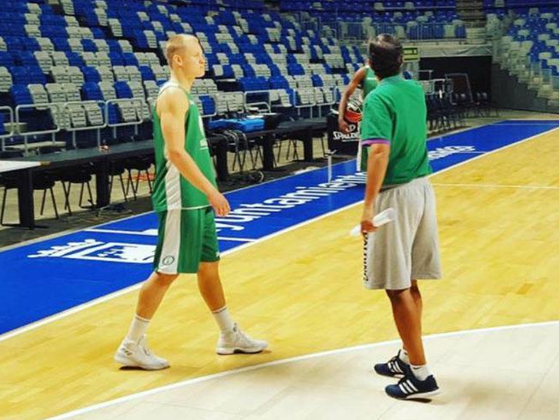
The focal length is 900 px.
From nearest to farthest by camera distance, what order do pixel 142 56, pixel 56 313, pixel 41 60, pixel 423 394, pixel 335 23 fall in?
pixel 423 394 < pixel 56 313 < pixel 41 60 < pixel 142 56 < pixel 335 23

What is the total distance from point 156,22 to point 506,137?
8107 millimetres

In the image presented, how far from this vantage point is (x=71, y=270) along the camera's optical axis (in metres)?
6.76

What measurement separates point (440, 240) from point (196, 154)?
390cm

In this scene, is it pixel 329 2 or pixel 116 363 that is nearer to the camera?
pixel 116 363

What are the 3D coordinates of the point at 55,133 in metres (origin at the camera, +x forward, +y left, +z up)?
(13.12, 3.27, 1.12)

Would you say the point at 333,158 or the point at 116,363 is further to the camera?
the point at 333,158

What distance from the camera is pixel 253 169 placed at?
1316 centimetres

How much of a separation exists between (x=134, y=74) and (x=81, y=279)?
10007 mm

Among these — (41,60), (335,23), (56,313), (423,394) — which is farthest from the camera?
(335,23)

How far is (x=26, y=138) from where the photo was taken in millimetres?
12206

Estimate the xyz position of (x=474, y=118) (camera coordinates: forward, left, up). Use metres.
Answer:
(23.58, -5.10, 2.38)

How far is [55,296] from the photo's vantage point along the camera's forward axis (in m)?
5.97

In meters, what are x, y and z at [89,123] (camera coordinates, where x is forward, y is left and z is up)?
(13.03, 2.75, 1.25)

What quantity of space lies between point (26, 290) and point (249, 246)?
211 centimetres

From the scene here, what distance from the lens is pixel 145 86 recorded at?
15.6 meters

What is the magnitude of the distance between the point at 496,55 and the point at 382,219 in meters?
24.7

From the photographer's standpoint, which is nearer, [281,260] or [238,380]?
[238,380]

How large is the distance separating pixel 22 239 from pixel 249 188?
3848mm

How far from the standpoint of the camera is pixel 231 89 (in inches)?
724

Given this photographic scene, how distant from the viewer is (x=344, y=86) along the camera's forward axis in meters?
21.4

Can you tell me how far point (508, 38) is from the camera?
27.2 meters

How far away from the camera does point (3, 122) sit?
12.3 metres
